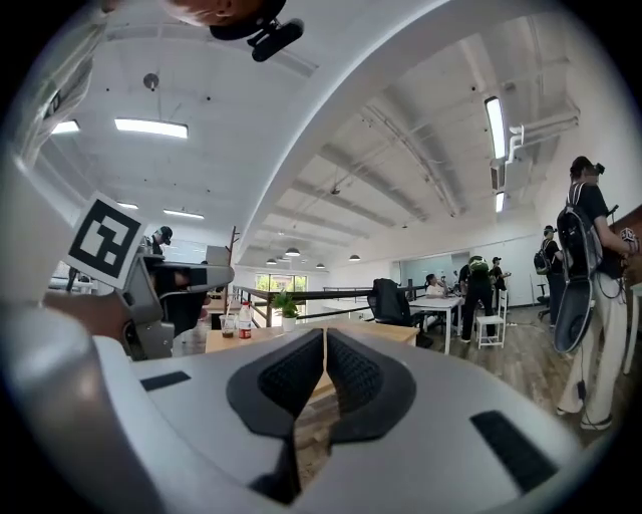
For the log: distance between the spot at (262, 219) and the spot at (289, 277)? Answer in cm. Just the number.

518.1

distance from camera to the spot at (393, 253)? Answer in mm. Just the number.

6211

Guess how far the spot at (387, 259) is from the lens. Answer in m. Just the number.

6.319

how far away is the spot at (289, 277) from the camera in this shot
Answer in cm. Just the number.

729.9

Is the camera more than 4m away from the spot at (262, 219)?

no

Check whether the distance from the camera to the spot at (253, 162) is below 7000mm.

yes

